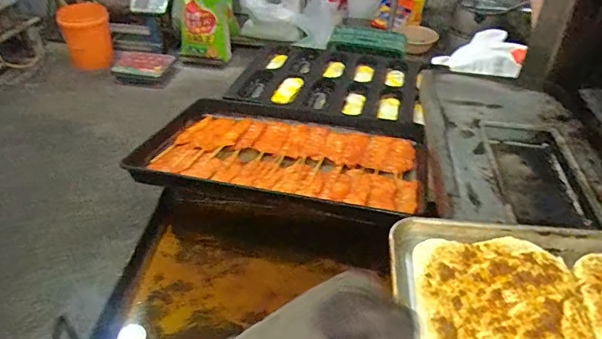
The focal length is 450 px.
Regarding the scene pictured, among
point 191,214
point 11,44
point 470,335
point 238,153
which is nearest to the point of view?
point 470,335

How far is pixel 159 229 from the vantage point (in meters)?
0.862

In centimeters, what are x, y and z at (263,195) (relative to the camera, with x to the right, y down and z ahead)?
(-7.4, 5.0, 86.8)

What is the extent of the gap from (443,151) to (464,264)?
10.22 inches

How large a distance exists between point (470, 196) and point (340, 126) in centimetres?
53.5

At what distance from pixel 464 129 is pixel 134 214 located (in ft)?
4.948

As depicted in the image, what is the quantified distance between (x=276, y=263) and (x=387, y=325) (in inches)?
17.11

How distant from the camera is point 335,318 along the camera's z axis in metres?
0.400

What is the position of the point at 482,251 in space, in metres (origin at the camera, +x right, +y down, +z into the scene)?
(0.227, 0.103, 0.574)

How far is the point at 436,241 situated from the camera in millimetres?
588

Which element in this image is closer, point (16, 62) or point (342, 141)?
point (342, 141)

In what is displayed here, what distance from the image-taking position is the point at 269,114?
1.198m

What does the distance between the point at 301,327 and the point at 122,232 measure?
1.695m

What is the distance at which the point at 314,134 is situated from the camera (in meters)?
1.136

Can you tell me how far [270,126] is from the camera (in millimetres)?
1153

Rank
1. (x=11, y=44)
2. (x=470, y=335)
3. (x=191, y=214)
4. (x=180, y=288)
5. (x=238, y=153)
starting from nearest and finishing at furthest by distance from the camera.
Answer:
(x=470, y=335)
(x=180, y=288)
(x=191, y=214)
(x=238, y=153)
(x=11, y=44)

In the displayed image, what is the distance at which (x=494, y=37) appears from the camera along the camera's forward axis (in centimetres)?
161.4

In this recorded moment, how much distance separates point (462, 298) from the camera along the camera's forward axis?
52.3 centimetres

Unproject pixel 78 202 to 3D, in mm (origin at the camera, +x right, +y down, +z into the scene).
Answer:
(-992, 148, 1949)

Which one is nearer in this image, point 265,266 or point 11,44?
point 265,266

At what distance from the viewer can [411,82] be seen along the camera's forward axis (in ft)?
4.482

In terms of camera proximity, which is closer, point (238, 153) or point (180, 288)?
point (180, 288)

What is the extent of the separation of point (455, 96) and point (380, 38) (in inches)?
46.23
